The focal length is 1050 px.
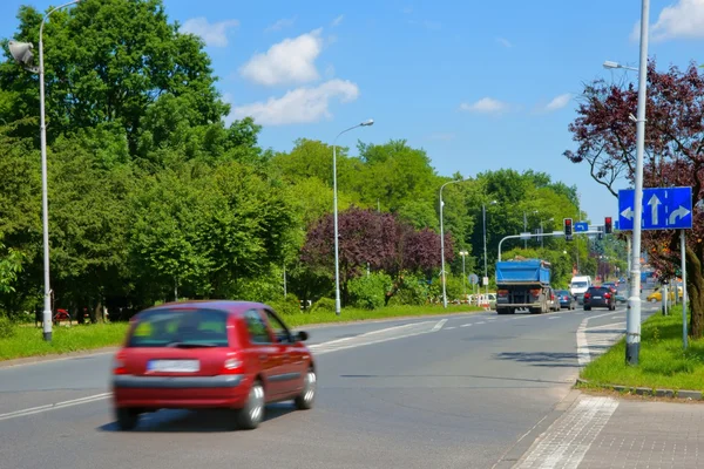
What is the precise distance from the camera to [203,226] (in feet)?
147

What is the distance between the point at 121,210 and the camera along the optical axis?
46750mm

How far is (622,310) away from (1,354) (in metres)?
52.2

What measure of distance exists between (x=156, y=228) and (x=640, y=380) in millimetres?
31994

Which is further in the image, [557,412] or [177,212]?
[177,212]

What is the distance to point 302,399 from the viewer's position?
13.5 metres

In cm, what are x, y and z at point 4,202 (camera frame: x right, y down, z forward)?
(-1181, -110, 3575)

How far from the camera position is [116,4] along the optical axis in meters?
60.1

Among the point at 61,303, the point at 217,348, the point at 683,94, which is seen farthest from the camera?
the point at 61,303

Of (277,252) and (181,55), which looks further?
(181,55)

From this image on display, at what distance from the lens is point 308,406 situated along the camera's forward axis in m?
13.7

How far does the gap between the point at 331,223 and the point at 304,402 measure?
161 feet

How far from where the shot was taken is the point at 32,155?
51.5 metres

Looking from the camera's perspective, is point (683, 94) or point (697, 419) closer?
point (697, 419)

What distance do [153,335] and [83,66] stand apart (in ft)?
164

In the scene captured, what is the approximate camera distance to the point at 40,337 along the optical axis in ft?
97.0

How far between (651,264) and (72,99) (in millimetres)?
36499

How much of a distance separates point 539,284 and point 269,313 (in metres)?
50.1

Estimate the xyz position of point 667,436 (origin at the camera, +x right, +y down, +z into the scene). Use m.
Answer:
(3.28, 2.11, 10.95)

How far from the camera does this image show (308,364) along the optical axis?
45.2ft

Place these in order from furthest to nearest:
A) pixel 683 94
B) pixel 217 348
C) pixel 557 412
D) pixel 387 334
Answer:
1. pixel 387 334
2. pixel 683 94
3. pixel 557 412
4. pixel 217 348

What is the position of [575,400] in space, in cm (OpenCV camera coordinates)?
(309, 230, 1457)

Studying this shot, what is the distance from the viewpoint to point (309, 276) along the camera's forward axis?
68375mm
